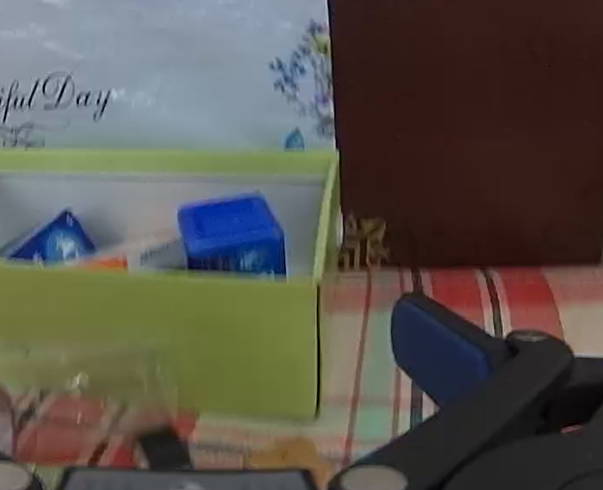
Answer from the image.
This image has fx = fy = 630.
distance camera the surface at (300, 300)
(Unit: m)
0.284
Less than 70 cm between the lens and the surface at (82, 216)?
yes
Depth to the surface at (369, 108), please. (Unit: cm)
41.9
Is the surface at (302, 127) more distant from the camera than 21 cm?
yes
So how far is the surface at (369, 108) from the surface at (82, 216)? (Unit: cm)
22.1
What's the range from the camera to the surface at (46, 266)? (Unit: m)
0.292
